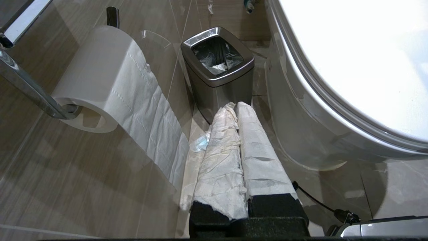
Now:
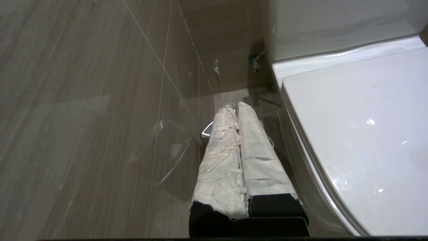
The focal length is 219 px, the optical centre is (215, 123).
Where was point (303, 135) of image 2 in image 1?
[284, 25]
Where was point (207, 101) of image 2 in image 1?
hidden
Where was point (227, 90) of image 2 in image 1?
hidden
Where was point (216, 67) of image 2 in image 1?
[210, 6]
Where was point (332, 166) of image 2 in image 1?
[310, 43]
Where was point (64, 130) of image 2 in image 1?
out of view
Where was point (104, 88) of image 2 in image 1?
out of view
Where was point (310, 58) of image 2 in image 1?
out of view
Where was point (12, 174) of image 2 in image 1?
out of view
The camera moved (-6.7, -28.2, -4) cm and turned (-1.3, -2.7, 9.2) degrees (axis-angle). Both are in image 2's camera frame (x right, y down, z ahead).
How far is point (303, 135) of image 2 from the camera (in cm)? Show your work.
Same point in image 1: (284, 25)
Lens distortion: small
Without the rotation = (284, 25) rotated by (1.3, 2.7, -9.2) degrees = (279, 7)
Parallax in y = 7 - 135 = -128 px
Pixels from centre = 7 - 123 = -116 px
Depth = (focal length · move down - pixels from centre · move ahead) / parallax = (219 · (-28.2) - (-116) · (-4)) / (-128) = (-6175.8 - 464) / (-128) = -6639.8 / (-128) = 51.9 cm
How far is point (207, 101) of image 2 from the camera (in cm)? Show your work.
Same point in image 1: hidden, so can't triangulate
Depth by eye ≈ 98.2 cm
